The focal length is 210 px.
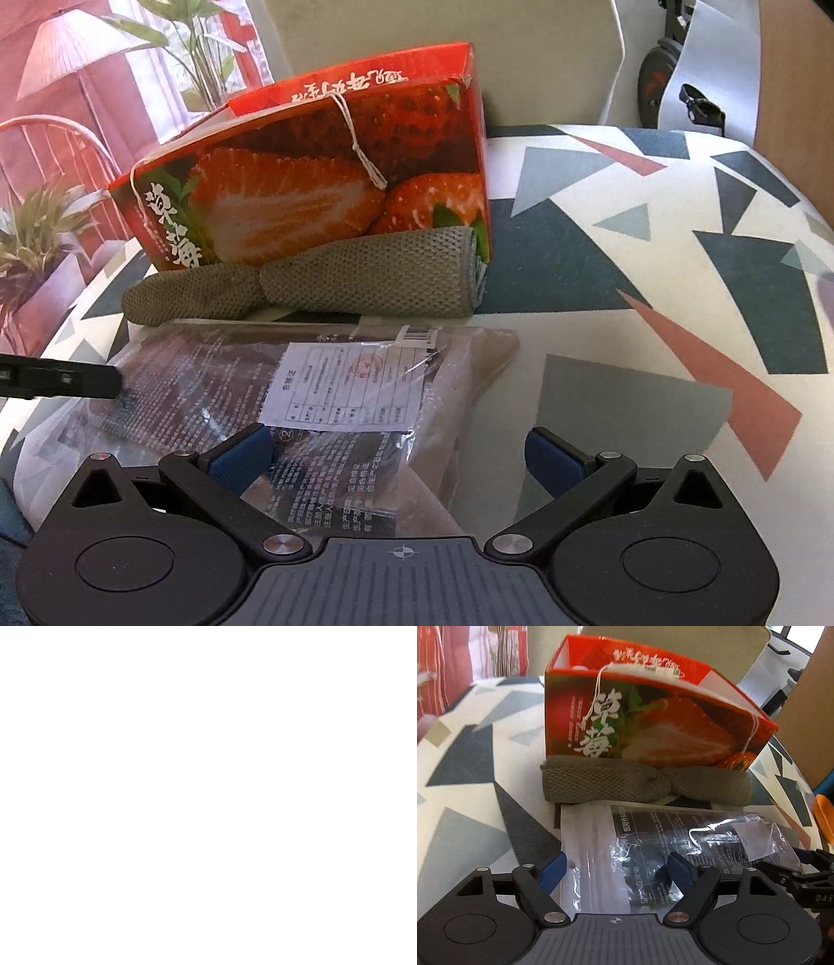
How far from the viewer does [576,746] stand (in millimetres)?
226

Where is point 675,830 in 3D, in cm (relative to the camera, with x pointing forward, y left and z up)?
(21.1, -5.2, -3.6)

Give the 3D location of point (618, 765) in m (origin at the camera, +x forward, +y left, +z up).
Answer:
(0.237, 0.007, 0.034)

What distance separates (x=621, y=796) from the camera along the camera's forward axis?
22.1 centimetres

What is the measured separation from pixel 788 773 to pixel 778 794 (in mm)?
156

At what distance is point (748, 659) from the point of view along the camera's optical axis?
392mm

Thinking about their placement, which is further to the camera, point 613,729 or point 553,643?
point 553,643

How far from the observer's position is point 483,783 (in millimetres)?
209

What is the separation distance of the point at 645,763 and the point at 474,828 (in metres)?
0.214

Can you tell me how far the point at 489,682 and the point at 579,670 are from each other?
399mm

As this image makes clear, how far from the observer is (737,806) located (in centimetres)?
28.5

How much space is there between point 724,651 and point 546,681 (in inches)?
17.67

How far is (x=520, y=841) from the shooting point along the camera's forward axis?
0.598ft

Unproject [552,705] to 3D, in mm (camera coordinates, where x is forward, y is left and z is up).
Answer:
(179, 68, 87)

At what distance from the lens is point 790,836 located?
0.285 metres

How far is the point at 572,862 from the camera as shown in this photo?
176 mm

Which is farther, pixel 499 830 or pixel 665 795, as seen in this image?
pixel 665 795

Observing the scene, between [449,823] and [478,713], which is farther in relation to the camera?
[478,713]

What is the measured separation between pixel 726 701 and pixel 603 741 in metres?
0.152

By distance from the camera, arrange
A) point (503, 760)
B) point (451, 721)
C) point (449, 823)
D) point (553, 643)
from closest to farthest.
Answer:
point (449, 823) < point (503, 760) < point (451, 721) < point (553, 643)

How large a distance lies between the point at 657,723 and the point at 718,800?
13.3 cm

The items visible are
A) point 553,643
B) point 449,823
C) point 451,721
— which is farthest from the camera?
point 553,643

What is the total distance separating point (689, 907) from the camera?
0.209ft
